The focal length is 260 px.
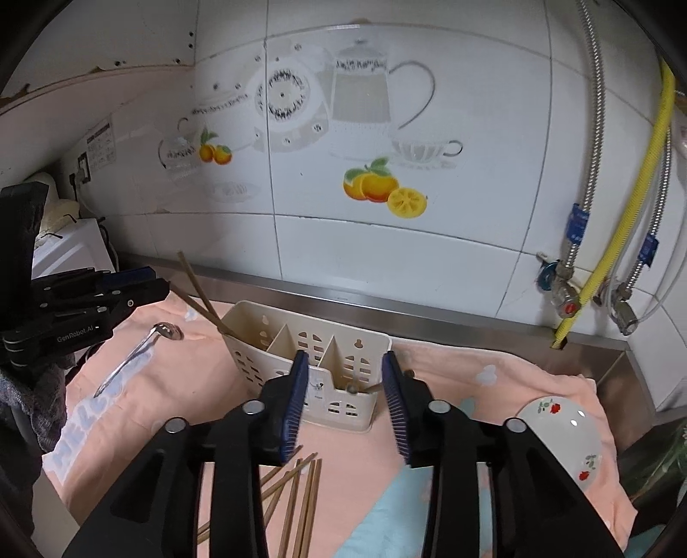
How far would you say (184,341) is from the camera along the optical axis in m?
0.431

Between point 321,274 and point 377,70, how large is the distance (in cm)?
28.3

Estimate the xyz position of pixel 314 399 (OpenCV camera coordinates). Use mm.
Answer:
(-34, 126, 291)

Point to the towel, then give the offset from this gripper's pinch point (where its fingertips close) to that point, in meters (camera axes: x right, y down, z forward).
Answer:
(179, 387), offset (-0.271, 0.121, 0.227)

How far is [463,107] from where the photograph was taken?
0.204 meters

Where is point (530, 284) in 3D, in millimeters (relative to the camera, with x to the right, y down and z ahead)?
(254, -10, 293)

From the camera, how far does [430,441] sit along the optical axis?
6.9 centimetres

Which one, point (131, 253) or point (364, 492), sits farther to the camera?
point (131, 253)

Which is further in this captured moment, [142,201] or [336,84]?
[142,201]

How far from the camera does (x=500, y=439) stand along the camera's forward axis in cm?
6.1

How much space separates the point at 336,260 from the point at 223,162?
0.218 metres

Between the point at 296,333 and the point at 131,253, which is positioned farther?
the point at 131,253

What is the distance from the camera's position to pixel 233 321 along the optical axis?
310 mm

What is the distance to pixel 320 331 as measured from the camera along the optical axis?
1.015 feet

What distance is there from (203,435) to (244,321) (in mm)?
277

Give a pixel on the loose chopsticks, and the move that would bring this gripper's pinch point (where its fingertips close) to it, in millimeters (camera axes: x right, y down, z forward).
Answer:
[304, 503], offset (-47, 216, 110)

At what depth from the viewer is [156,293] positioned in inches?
6.75

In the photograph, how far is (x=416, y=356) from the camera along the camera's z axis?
37.6 centimetres

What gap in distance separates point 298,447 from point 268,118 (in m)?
0.421
